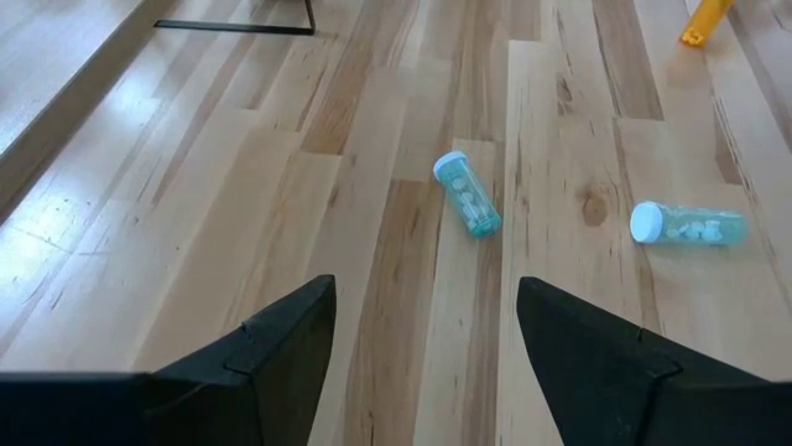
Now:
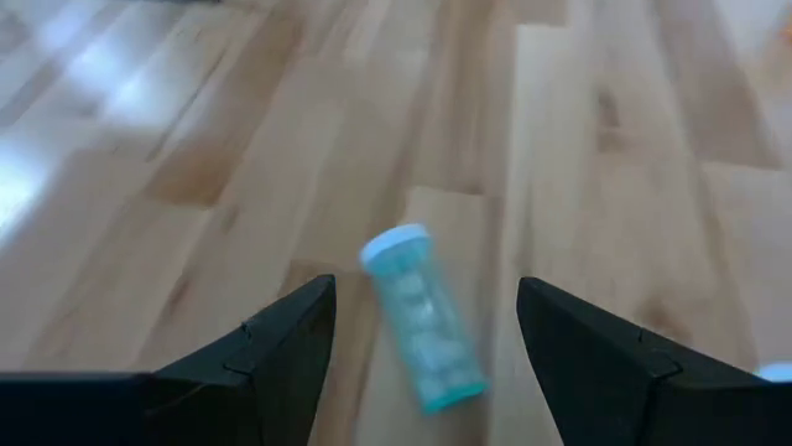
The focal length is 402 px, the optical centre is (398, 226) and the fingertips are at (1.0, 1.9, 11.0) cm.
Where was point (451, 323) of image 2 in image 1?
[482, 198]
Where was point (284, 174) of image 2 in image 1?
[378, 135]
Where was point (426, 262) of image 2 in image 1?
[466, 170]
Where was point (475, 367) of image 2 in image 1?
[495, 215]
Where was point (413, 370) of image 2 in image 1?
[463, 218]
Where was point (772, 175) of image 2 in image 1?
[658, 124]
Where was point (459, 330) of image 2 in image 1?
[486, 201]
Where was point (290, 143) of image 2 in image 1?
[378, 118]
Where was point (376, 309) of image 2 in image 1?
[440, 198]
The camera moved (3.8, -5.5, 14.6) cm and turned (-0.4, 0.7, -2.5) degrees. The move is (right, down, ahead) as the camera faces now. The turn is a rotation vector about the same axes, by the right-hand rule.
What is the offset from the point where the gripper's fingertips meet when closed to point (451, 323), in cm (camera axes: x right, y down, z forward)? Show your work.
In image 1: (482, 198)
Lens distortion: small
Without the rotation = (482, 198) rotated by (0.4, -0.7, 2.5) degrees = (478, 199)
Disparity in y = 199 − 323 = -124 px
Pixels from centre = 199 − 226 = -27 px
Depth = (focal length × move down − pixels from centre × move ahead) / disparity = (402 × (-5.5) − (-27) × 14.6) / (-124) = (-2211 − (-394.2)) / (-124) = -1816.8 / (-124) = 14.7 cm
Right of the camera = (x − centre x) × depth / focal length = (451 − 398) × 14.7 / 402 = 1.9 cm
Down from the camera = (y − centre y) × depth / focal length = (323 − 226) × 14.7 / 402 = 3.5 cm
From the fingertips = (right, down, depth) − fingertips = (1.9, 3.5, 14.7) − (1.0, 1.9, 11.0) = (0.9, 1.6, 3.7) cm
Between the fingers? no
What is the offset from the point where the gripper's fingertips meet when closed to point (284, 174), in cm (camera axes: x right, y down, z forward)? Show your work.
In image 1: (378, 135)
Lens distortion: small
Without the rotation = (378, 135) rotated by (0.4, -0.7, 2.5) degrees = (377, 131)
Disparity in x = 377 − 284 = 93 px
Pixels from centre = 377 − 398 = -21 px
Depth = (focal length × move right − pixels from centre × move ahead) / disparity = (402 × 3.8 − (-21) × 14.6) / 93 = (1527.6 − (-306.6)) / 93 = 1834.2 / 93 = 19.7 cm
Right of the camera = (x − centre x) × depth / focal length = (284 − 398) × 19.7 / 402 = -5.6 cm
Down from the camera = (y − centre y) × depth / focal length = (174 − 226) × 19.7 / 402 = -2.5 cm
From the fingertips = (right, down, depth) − fingertips = (-5.6, -2.5, 19.7) − (1.0, 1.9, 11.0) = (-6.6, -4.4, 8.7) cm
Between the fingers? no
